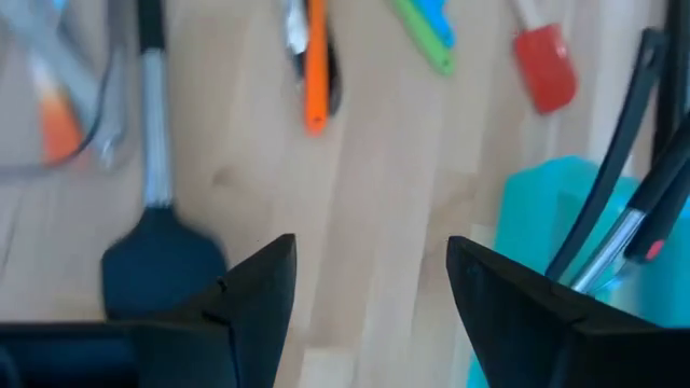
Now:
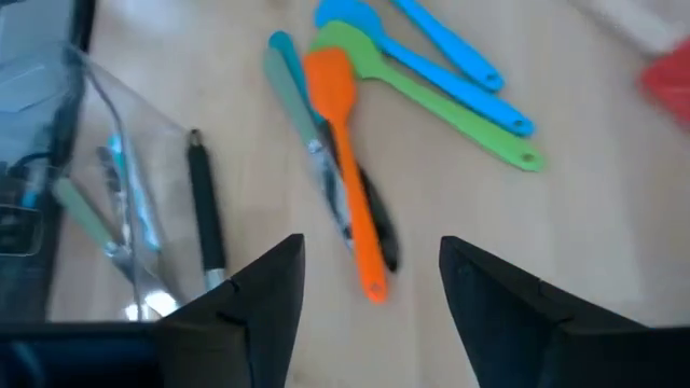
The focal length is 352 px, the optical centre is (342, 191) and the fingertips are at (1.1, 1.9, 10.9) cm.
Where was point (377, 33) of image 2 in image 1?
out of view
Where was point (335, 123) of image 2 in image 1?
out of view
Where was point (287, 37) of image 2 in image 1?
out of view
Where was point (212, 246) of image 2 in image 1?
[152, 25]
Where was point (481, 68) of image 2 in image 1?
out of view
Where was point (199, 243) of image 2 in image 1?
[137, 20]
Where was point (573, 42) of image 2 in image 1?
out of view
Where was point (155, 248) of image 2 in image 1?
[59, 5]
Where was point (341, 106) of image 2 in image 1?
out of view
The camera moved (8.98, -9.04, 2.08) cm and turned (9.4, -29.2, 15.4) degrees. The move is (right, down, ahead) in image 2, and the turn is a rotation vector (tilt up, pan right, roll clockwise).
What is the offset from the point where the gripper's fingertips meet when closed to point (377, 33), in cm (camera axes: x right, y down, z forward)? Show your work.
In image 1: out of view, so can't triangulate
Depth: about 29.0 cm
Right of the camera = (x - centre x) * depth / focal length = (377 - 342) * 29.0 / 352 = 2.9 cm
Down from the camera = (y - centre y) * depth / focal length = (33 - 191) * 29.0 / 352 = -13.0 cm
Offset = (right, down, depth) - fingertips = (2.9, -13.0, 29.0) - (1.1, 1.9, 10.9) = (1.8, -14.9, 18.1) cm
Between the fingers? no
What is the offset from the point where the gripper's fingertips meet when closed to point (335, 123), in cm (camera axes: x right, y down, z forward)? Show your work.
In image 1: out of view, so can't triangulate
Depth: about 27.8 cm
Right of the camera = (x - centre x) * depth / focal length = (335 - 342) * 27.8 / 352 = -0.6 cm
Down from the camera = (y - centre y) * depth / focal length = (123 - 191) * 27.8 / 352 = -5.4 cm
Offset = (right, down, depth) - fingertips = (-0.6, -5.4, 27.8) - (1.1, 1.9, 10.9) = (-1.7, -7.3, 16.9) cm
Between the fingers? no
